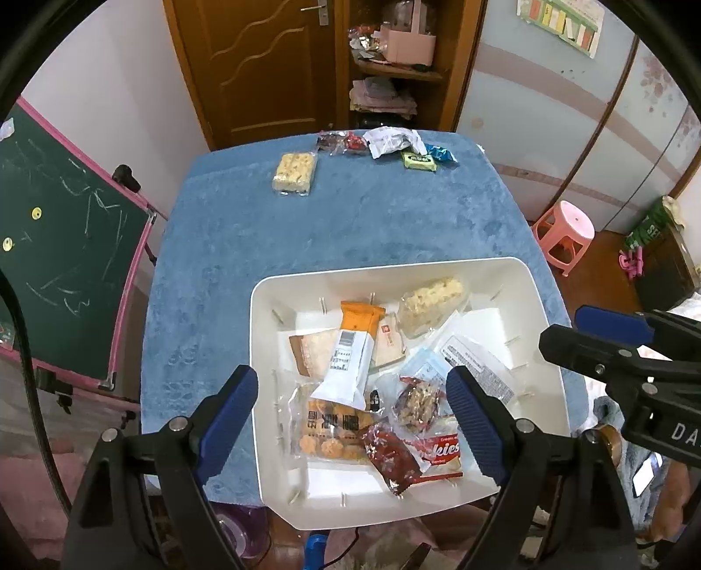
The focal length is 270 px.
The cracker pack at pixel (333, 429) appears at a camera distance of 24.8 cm.
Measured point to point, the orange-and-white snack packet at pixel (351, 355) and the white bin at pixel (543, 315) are 22.1 cm apart.
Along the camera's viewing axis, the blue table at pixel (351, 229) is 39.5 cm out.
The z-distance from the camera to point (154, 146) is 86.1 cm.
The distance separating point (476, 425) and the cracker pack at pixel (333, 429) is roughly 19.8 cm.
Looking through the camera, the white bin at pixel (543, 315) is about 24.6 cm away.
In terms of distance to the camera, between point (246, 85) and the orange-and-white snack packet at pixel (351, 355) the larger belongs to point (246, 85).
